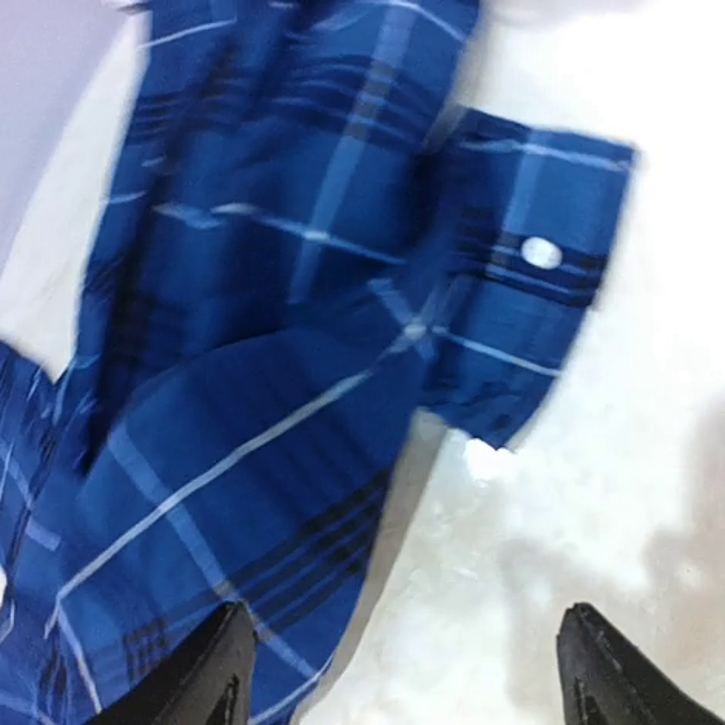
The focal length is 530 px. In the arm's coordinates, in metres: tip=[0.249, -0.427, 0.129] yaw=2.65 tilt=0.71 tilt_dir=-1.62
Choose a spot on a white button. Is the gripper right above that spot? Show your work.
White button: pixel (539, 250)
Going straight down, the gripper lands at: (509, 545)
Error right in the image ≈ 0.018 m
Error up in the image ≈ 0.124 m
Image right, in the arm's axes = (cos(yaw), sin(yaw)) = (cos(2.65), sin(2.65)) = (-0.882, 0.472)
Image up, in the arm's axes = (-sin(yaw), cos(yaw)) = (-0.472, -0.882)
Move = error right × image right + error up × image up = 0.018 × (-0.882, 0.472) + 0.124 × (-0.472, -0.882) = (-0.074, -0.101) m
Target = tip + move = (0.249, -0.427) + (-0.074, -0.101) = (0.175, -0.528) m
Length of the move = √((-0.074)² + (-0.101)²) = 0.125 m
Lined up (within 0.02 m)? 0.125 ≥ 0.02, so no
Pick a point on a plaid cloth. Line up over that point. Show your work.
Plaid cloth: pixel (309, 273)
Going straight down, the gripper lands at: (509, 545)
Error right in the image ≈ -0.085 m
Error up in the image ≈ 0.121 m
Image right, in the arm's axes = (cos(yaw), sin(yaw)) = (cos(2.65), sin(2.65)) = (-0.882, 0.472)
Image up, in the arm's axes = (-sin(yaw), cos(yaw)) = (-0.472, -0.882)
Move = error right × image right + error up × image up = -0.085 × (-0.882, 0.472) + 0.121 × (-0.472, -0.882) = (0.018, -0.147) m
Target = tip + move = (0.249, -0.427) + (0.018, -0.147) = (0.267, -0.574) m
Length of the move = √(0.018² + (-0.147)²) = 0.148 m
Already lined up (within 0.02 m)? 0.148 ≥ 0.02, so no
